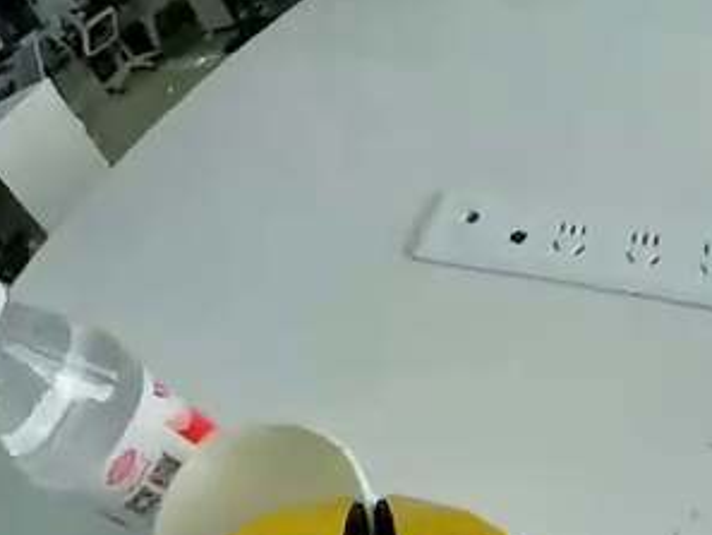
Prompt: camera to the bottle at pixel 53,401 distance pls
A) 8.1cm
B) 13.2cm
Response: B) 13.2cm

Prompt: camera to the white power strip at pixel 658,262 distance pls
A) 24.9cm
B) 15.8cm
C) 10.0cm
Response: A) 24.9cm

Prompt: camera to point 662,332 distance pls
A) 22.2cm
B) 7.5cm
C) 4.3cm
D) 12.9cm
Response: A) 22.2cm

